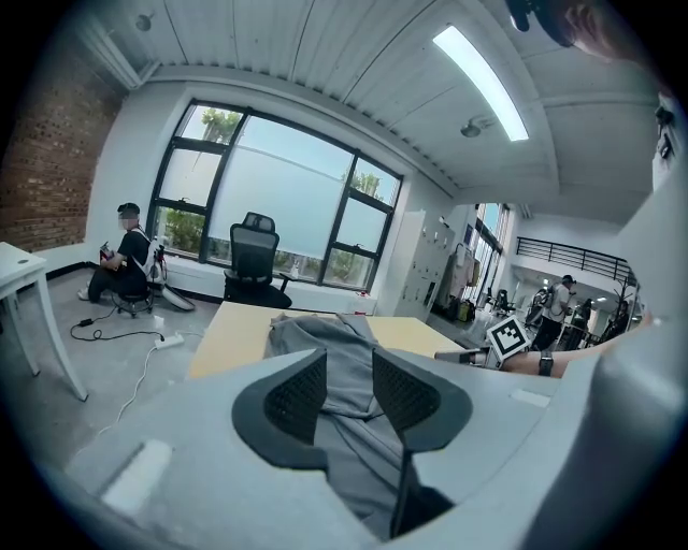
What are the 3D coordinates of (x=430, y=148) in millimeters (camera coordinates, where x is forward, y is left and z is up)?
(1908, -1243, 1797)

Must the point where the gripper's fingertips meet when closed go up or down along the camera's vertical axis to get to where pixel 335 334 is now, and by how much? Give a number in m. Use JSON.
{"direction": "down", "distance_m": 0.130}

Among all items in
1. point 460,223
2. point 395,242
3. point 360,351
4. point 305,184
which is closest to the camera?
point 360,351

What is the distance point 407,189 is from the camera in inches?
92.34

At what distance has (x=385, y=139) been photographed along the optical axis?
1.837 metres

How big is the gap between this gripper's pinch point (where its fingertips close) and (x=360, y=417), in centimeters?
25.2

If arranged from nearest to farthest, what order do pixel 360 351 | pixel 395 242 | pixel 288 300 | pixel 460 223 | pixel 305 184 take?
pixel 360 351 < pixel 288 300 < pixel 305 184 < pixel 395 242 < pixel 460 223

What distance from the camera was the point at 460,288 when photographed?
2949 mm

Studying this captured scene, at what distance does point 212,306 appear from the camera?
1.530 meters

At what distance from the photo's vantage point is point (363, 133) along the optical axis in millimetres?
1807

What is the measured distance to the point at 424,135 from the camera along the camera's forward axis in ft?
5.578

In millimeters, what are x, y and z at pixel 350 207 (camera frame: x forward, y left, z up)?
(2324, -68, 927)

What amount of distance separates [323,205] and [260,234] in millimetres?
1020

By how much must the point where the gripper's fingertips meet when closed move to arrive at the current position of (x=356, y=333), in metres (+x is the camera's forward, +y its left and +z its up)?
(0.427, -0.026, -0.167)

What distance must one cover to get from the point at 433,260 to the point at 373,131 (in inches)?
78.69

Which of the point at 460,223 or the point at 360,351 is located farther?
the point at 460,223

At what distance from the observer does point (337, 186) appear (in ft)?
7.154

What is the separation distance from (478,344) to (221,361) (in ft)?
9.701

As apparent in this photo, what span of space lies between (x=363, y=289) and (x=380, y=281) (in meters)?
0.339

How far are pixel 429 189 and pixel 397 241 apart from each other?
1.184 meters

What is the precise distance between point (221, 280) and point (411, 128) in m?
3.046

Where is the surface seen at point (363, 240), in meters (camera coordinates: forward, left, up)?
(2.536, -0.277, 0.475)

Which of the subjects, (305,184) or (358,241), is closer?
(305,184)

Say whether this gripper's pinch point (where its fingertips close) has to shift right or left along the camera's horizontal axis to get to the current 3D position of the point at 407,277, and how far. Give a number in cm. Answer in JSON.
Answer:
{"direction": "right", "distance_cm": 81.2}

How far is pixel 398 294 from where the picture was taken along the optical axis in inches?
84.07

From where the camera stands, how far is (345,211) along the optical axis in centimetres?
230.4

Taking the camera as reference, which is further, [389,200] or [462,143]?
[389,200]
